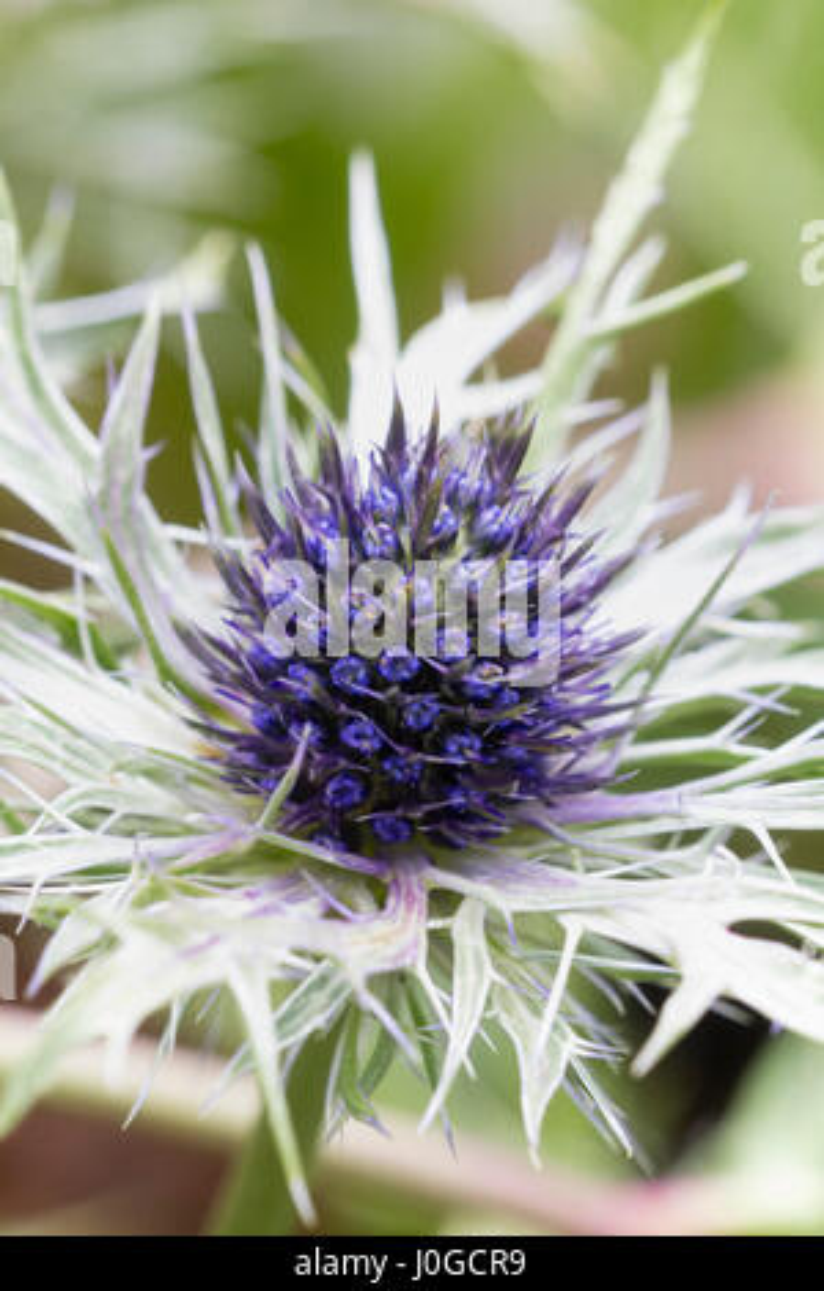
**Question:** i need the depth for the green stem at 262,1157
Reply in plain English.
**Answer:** About 10.2 cm.

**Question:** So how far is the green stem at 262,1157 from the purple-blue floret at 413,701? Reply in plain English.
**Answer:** Around 2.4 cm, point to point.

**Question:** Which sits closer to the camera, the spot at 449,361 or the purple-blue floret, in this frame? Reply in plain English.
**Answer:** The purple-blue floret is the nearer one.

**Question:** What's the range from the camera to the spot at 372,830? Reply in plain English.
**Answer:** 9.9 cm or so.

